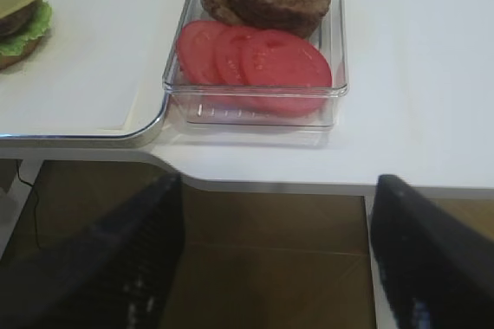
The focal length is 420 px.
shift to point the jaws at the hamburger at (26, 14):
8.7 in to the left, then 0.6 in up
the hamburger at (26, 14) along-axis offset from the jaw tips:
11.0 in
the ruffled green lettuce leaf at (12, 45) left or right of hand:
Left
